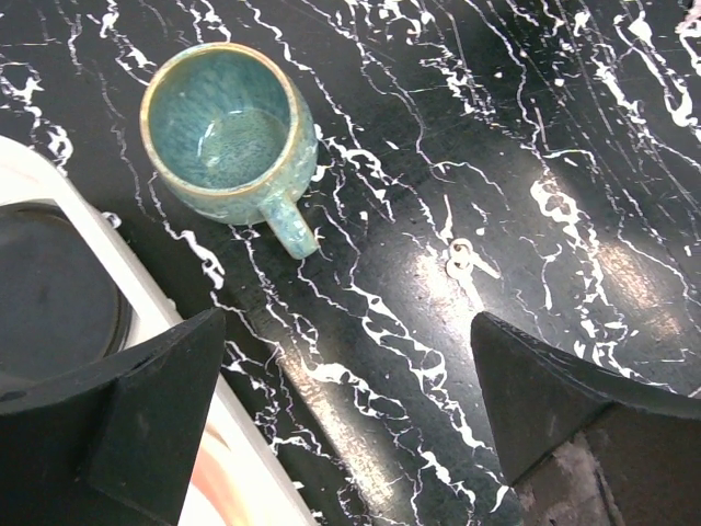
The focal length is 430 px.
depth to the surface at (x=425, y=150): 0.333 meters.
more distant: the surface at (x=169, y=208) or the surface at (x=117, y=282): The surface at (x=169, y=208).
depth reading for the surface at (x=107, y=505): 0.080 meters.
the surface at (x=405, y=369) depth (from camera): 0.323 meters.
viewer distance to the surface at (x=456, y=300): 0.326 meters.
the surface at (x=188, y=167) depth from viewpoint: 0.308 meters.
